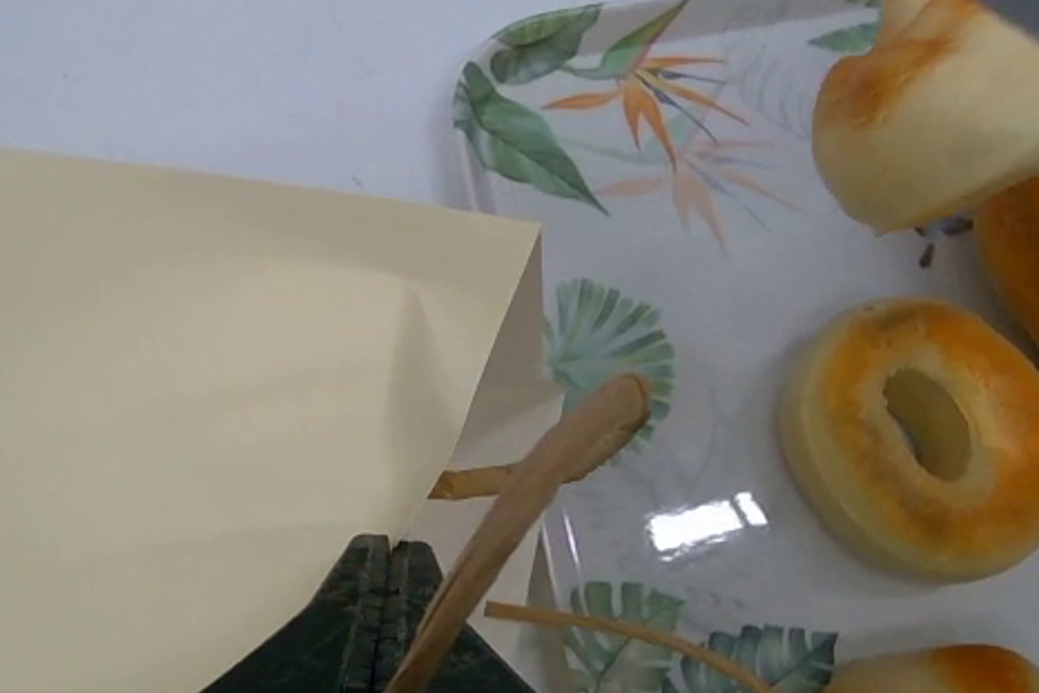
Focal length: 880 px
### Reading the photo left to right like a line of English text, do you come to the pale round bun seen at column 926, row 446 before or after the photo's centre?
after

### Suppose the tan paper bag seen at column 59, row 420 moved straight down the image without any sideways drift. Would it end up in the right half of the frame?
no

